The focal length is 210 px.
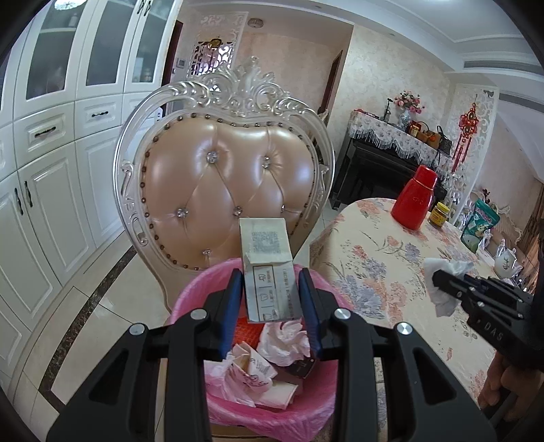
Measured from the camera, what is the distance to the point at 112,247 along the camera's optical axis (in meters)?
1.169

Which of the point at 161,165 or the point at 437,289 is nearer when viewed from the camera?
the point at 437,289

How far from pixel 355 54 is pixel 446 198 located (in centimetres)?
226.2

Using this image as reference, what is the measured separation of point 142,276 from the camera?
1.078 metres

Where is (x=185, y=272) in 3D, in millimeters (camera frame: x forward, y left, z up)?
(502, 220, -126)

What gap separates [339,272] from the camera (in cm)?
39.6

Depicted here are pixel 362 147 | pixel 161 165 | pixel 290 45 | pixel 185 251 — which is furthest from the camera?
pixel 290 45

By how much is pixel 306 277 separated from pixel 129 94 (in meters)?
1.482

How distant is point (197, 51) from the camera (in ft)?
7.419

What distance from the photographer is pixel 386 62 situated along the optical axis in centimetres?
183.3

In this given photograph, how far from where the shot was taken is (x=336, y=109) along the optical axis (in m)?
2.330

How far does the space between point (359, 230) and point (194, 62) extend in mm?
3414

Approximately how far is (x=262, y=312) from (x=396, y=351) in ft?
0.236

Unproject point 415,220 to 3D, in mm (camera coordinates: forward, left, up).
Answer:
(648, -539, 12)

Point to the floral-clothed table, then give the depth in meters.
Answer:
(391, 272), 0.429 meters

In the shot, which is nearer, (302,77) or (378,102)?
(378,102)

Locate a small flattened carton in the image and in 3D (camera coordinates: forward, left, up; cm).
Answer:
[269, 269], at (12.1, 0.1, -2.7)

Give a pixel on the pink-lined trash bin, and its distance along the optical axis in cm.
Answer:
(190,296), 24.5 cm

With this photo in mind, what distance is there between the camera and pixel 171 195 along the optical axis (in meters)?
0.387

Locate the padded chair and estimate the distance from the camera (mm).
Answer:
[224, 170], 413 mm

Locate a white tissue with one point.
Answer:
(445, 304)

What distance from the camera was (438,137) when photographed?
1.950 metres
